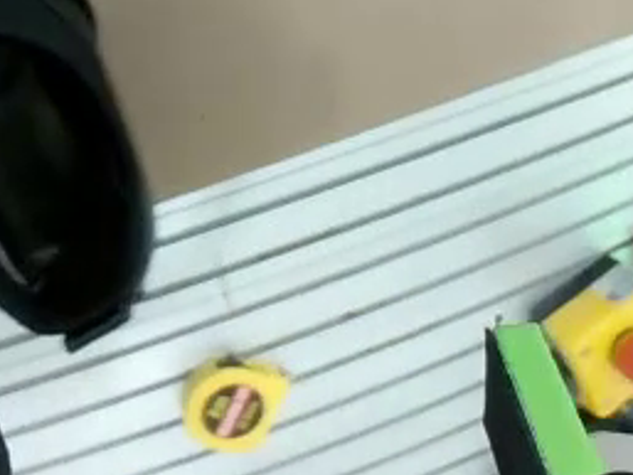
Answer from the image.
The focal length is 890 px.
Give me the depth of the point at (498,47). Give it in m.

0.387 metres

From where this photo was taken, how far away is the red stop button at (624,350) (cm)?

56.4 centimetres

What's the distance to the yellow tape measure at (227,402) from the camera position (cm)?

54.7 centimetres

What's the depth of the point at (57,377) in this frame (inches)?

20.7 inches

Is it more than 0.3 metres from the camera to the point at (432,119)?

Yep

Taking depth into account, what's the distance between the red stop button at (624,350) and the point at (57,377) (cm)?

35.9 centimetres

